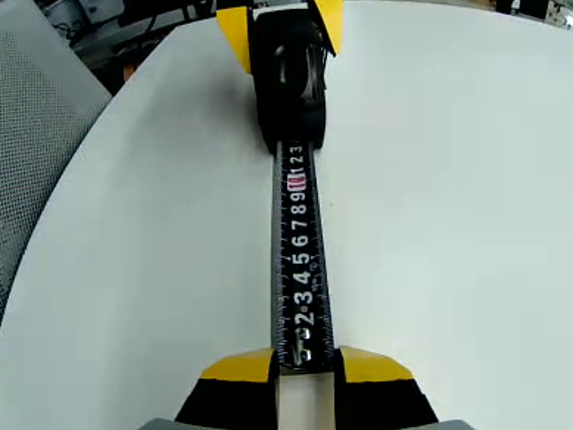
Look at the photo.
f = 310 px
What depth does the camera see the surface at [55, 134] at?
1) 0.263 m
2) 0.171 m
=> 1
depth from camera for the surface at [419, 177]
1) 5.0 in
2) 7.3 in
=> 2
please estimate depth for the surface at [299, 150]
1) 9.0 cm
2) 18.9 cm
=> 2
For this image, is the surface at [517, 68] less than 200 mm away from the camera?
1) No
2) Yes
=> 1
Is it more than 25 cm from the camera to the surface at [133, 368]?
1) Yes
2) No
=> 2
